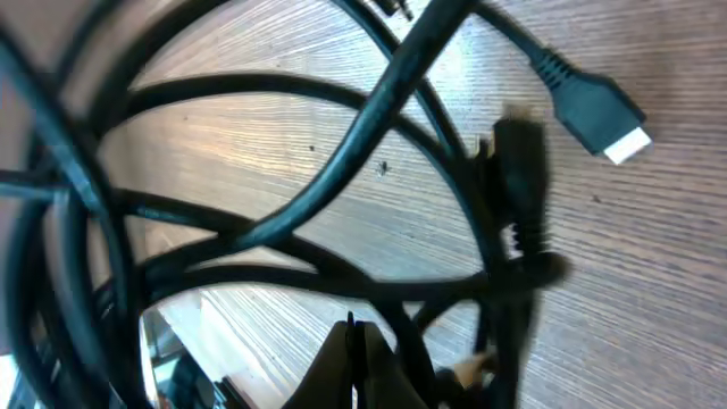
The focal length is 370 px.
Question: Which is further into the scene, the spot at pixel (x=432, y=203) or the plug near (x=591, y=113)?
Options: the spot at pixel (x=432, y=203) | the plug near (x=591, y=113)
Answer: the spot at pixel (x=432, y=203)

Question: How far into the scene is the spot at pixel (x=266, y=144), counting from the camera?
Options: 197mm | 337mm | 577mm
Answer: 337mm

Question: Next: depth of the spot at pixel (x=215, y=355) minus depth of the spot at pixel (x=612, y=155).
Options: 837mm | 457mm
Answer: 457mm

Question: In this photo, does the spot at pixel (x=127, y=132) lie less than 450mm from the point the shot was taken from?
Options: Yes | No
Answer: No

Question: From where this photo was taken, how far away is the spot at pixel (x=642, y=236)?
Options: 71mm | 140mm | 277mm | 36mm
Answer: 140mm

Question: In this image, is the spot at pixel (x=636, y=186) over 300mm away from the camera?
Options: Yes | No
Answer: No

